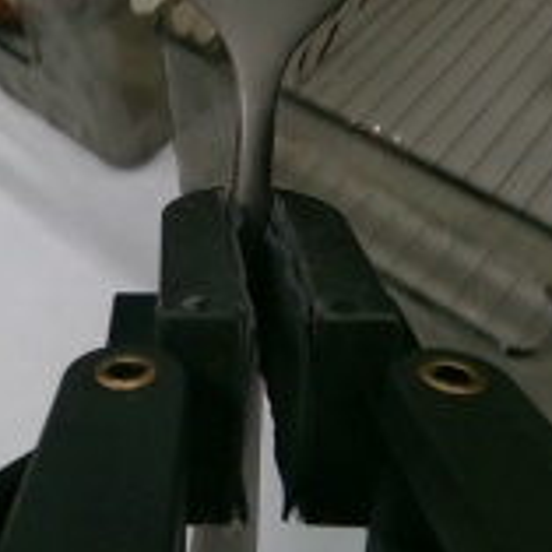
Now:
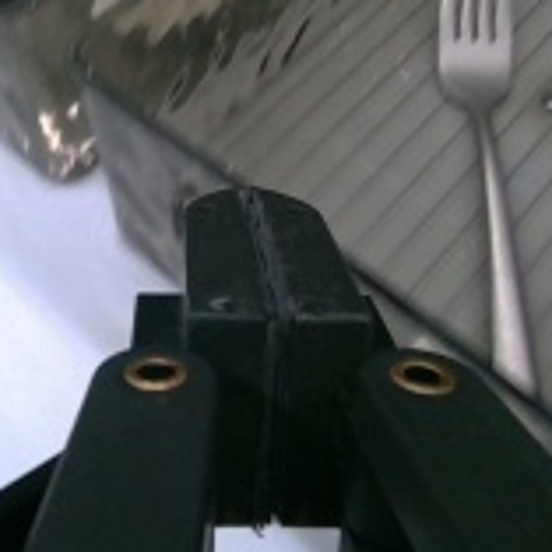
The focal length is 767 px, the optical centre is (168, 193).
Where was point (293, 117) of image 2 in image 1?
[332, 104]
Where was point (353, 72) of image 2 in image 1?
[382, 65]
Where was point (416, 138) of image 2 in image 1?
[446, 116]
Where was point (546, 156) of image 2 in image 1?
out of view
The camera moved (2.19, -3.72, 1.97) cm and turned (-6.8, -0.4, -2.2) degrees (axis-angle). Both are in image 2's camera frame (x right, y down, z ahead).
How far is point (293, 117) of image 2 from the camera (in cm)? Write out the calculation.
In image 1: (332, 104)
Lens distortion: small
Corrected for the turn = (332, 104) rotated by (6.8, 0.4, 2.2) degrees = (346, 17)
Disparity in y = 17 - 117 = -100 px
Pixels from centre = 17 - 193 = -176 px
Depth = (focal length * move down - pixels from centre * move ahead) / disparity = (767 * (-3.72) - (-176) * 1.97) / (-100) = (-2853.24 - (-346.72)) / (-100) = -2506.52 / (-100) = 25.1 cm
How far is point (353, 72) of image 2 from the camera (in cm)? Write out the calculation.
In image 1: (382, 65)
Lens distortion: small
Corrected for the turn = (382, 65) rotated by (6.8, 0.4, 2.2) degrees = (400, -22)
Disparity in y = -22 - 72 = -94 px
Pixels from centre = -22 - 193 = -215 px
Depth = (focal length * move down - pixels from centre * move ahead) / disparity = (767 * (-3.72) - (-215) * 1.97) / (-94) = (-2853.24 - (-423.55)) / (-94) = -2429.69 / (-94) = 25.8 cm
